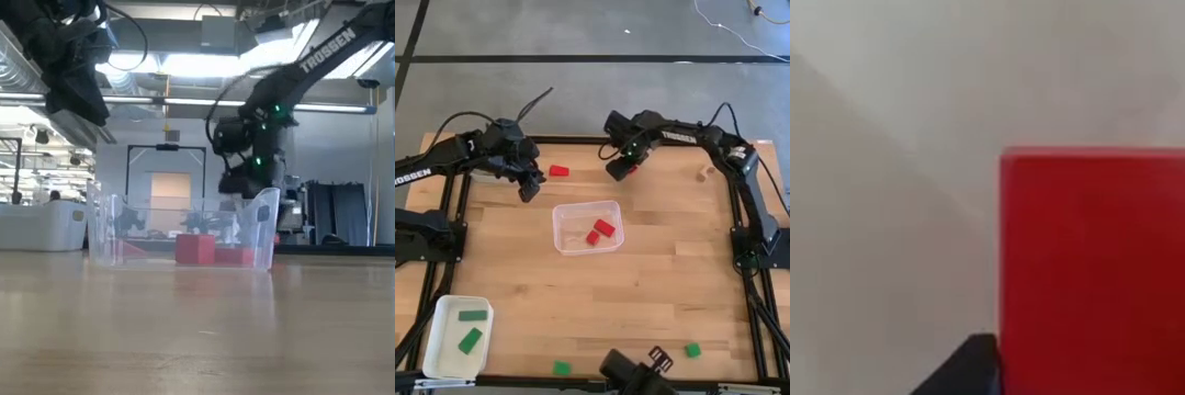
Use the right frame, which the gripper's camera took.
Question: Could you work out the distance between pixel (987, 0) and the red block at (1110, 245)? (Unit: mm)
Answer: around 51mm

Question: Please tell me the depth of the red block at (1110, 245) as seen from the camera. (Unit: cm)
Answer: around 9.0cm

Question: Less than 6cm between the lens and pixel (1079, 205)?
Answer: nope

